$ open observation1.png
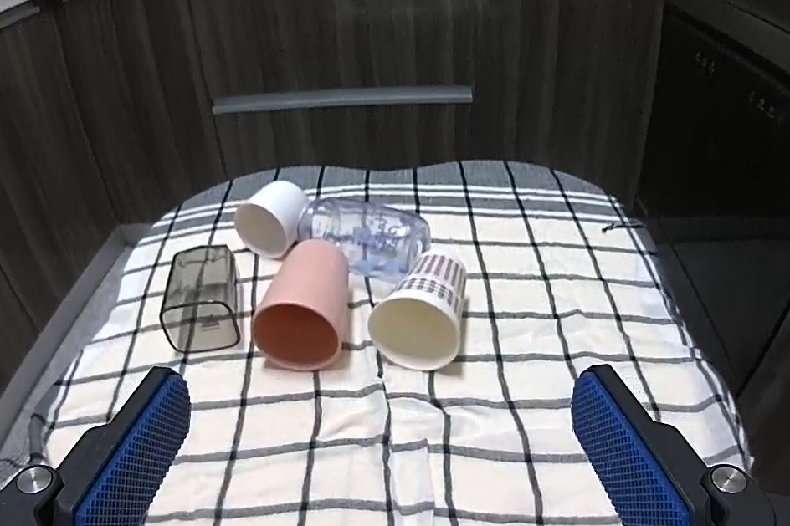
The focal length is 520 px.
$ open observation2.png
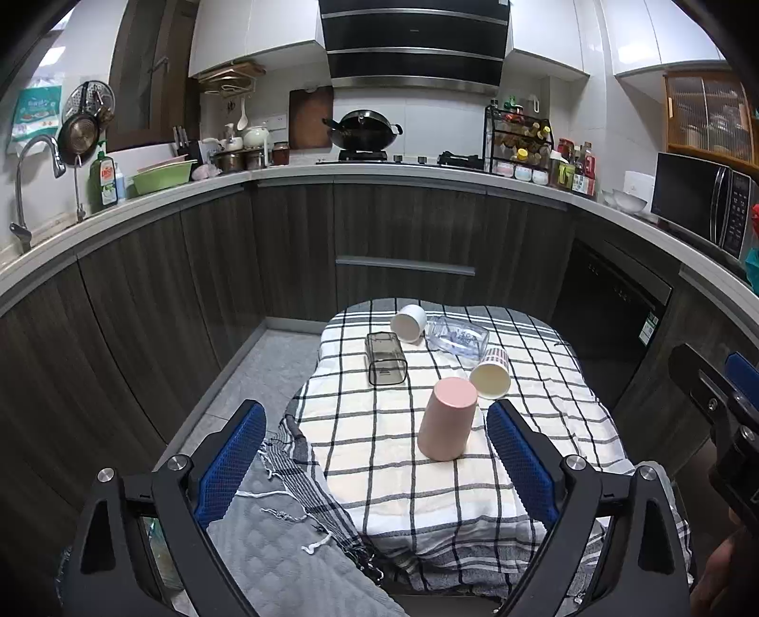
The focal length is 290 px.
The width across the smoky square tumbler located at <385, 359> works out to 2.5 inches.
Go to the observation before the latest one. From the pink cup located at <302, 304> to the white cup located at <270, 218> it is 6.4 inches.
